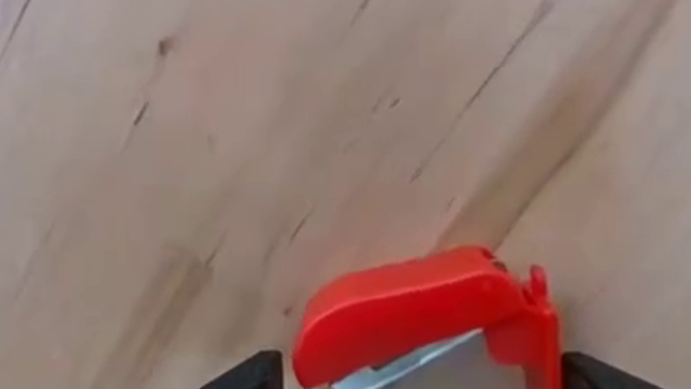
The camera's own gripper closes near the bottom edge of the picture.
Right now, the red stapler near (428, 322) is 1.8cm from the gripper tips.
